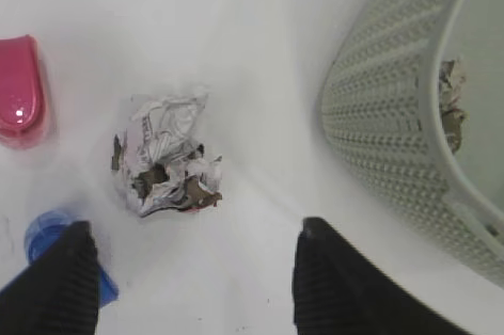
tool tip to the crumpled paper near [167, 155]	7.0cm
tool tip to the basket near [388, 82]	8.3cm
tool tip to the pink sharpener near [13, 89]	8.4cm
